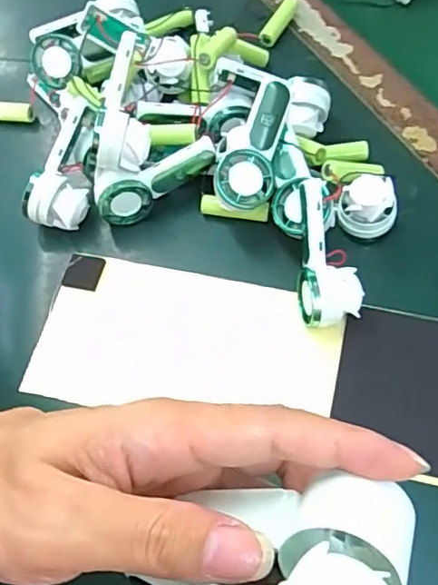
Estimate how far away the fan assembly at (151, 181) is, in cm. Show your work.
Edges: (95, 205), (215, 159)
Physical size ≈ 9.6 cm
Size in pixels = √((215 − 95)² + (205 − 159)²) = 129 px
Focal length ≈ 580 px
Distance from the camera = focal length × physical size ÷ size in pixels = 580 × 9.6 ÷ 129 = 43.2 cm
